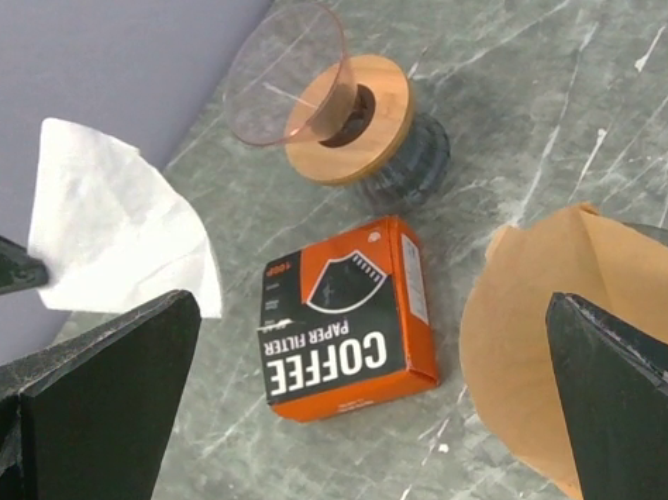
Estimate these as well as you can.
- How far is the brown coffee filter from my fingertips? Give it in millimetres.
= 145
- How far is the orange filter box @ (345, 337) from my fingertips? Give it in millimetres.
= 344
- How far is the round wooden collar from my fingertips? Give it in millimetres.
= 351
